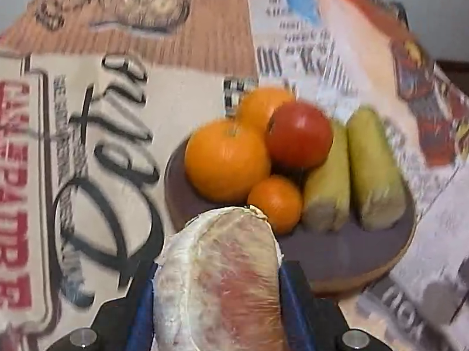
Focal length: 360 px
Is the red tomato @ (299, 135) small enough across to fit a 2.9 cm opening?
Nope.
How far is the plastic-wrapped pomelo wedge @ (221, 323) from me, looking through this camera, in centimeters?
About 10.1 cm.
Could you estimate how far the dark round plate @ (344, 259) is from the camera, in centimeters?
About 22.5 cm.
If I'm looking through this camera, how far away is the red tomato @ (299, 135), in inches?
About 9.1 in.
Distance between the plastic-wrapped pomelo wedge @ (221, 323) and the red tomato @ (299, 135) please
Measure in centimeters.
About 15.6 cm.
